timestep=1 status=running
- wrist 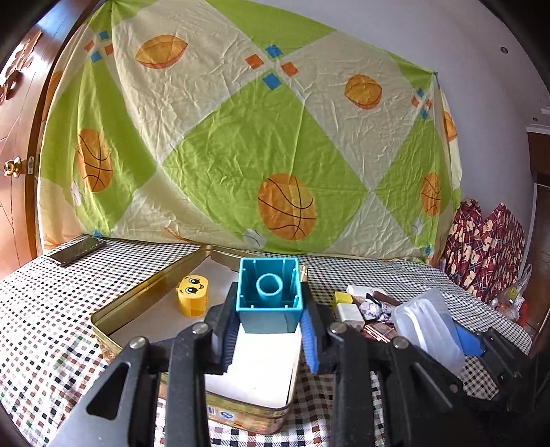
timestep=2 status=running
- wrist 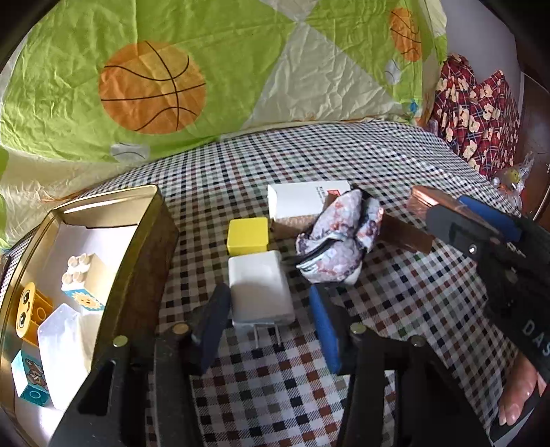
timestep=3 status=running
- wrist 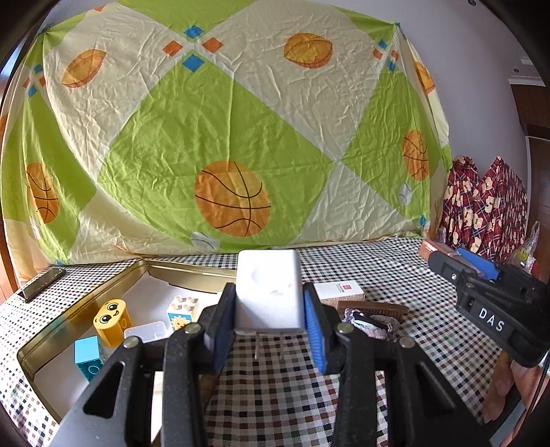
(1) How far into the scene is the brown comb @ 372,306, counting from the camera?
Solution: About 240 mm
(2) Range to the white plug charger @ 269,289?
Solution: About 108 mm
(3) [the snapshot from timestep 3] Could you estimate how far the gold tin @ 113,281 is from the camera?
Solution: About 249 mm
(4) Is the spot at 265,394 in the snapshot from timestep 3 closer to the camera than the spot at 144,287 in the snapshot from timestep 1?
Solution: Yes
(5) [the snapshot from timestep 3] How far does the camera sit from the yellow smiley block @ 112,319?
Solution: About 181 mm
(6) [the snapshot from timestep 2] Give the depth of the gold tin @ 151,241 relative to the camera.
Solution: About 136 mm
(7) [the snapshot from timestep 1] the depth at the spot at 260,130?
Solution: About 438 mm
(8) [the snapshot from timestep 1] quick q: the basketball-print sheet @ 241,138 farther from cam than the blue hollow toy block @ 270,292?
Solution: Yes
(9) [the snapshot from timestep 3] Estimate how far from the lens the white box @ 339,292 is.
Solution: About 277 mm
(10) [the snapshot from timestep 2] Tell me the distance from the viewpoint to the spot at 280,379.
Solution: About 102 mm
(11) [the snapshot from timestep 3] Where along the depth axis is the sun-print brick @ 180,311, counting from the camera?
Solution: About 208 mm
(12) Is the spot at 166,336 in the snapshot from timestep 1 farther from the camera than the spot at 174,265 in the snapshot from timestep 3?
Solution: No
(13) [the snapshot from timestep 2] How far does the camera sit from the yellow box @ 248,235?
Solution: About 151 mm
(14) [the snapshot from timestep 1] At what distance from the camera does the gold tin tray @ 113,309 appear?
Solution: About 171 mm
